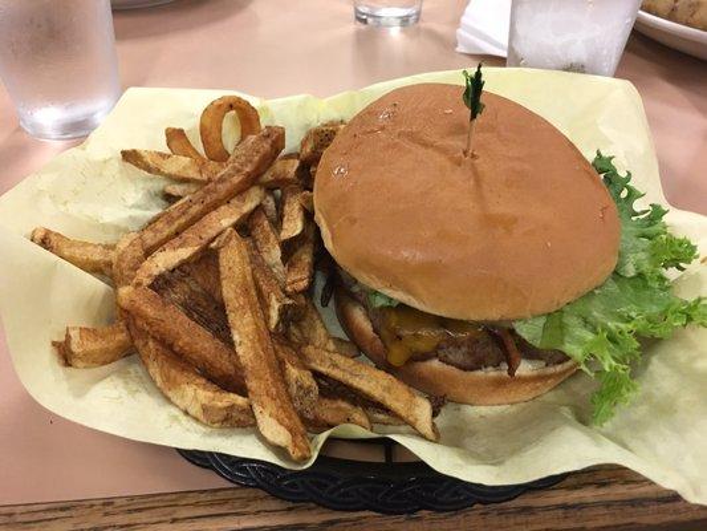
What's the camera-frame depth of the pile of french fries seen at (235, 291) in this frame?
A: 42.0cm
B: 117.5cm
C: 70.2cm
A
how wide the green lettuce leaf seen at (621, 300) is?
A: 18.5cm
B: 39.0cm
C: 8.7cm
C
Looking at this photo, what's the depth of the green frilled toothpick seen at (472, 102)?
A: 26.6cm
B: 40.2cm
B
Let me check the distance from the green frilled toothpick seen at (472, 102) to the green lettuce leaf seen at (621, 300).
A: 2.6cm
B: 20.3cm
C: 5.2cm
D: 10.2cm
D
